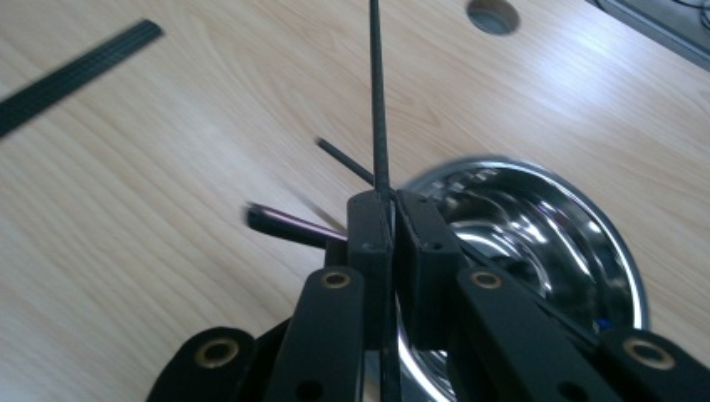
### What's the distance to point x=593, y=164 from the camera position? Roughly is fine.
approx. 11 inches

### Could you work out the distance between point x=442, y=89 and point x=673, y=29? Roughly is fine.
approx. 10 inches

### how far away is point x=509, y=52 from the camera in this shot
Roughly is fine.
approx. 12 inches

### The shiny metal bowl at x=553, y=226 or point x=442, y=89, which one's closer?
the shiny metal bowl at x=553, y=226

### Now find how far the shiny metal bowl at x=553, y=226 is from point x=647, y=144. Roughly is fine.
approx. 6 inches

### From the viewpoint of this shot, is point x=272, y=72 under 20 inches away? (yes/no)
yes

